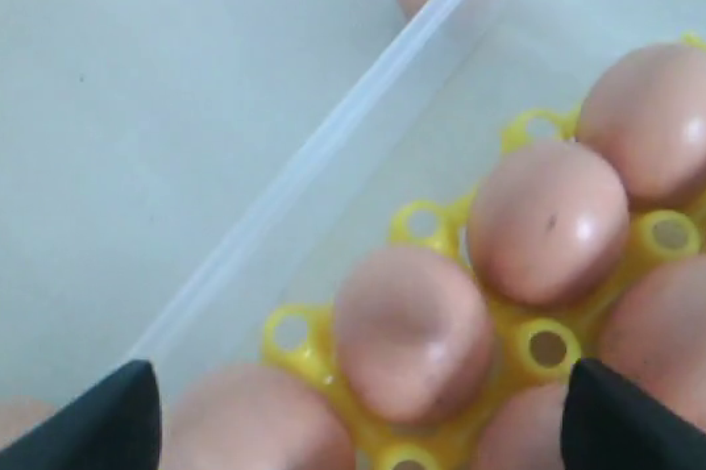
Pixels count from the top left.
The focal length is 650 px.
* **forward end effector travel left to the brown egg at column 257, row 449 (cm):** 2
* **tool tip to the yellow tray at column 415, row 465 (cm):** 4
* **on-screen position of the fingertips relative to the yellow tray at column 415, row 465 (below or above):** above
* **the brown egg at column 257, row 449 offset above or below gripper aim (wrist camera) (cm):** down: 3
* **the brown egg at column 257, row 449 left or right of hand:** left
